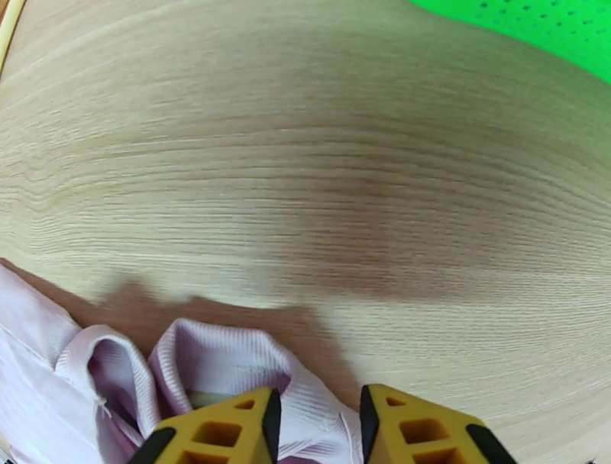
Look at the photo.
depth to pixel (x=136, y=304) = 12.7 centimetres
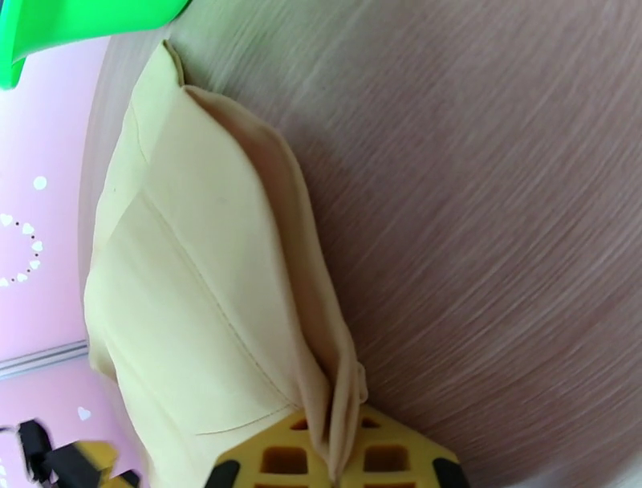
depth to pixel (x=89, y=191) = 30.1 centimetres
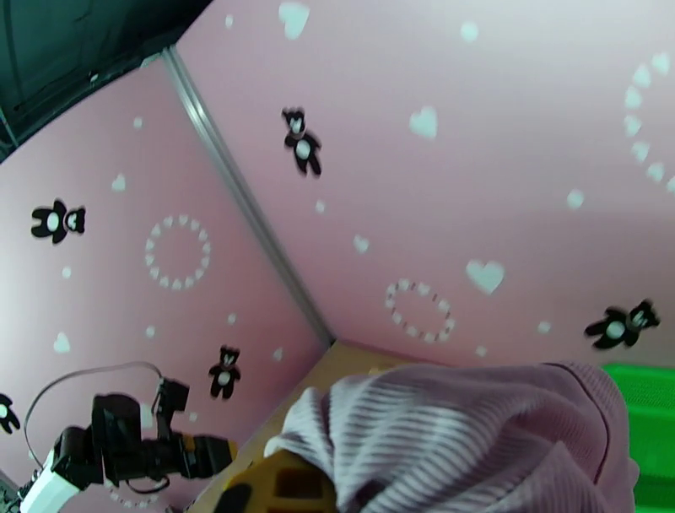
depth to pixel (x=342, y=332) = 101.3 centimetres
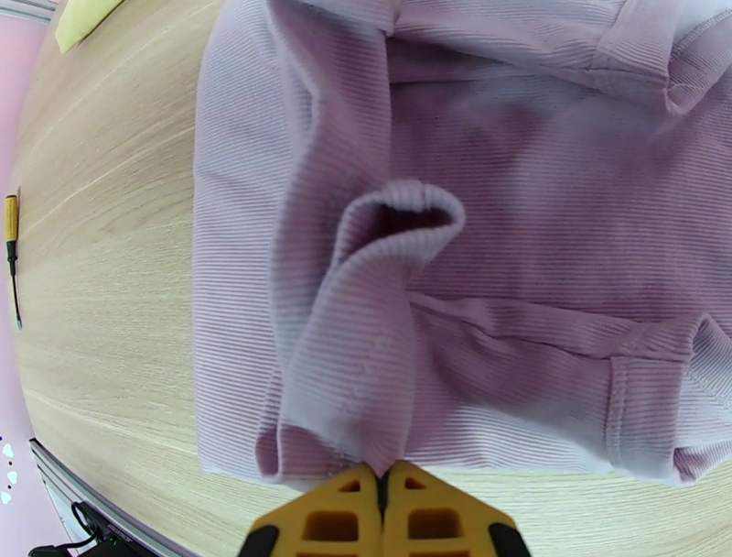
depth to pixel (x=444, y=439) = 12.6 centimetres
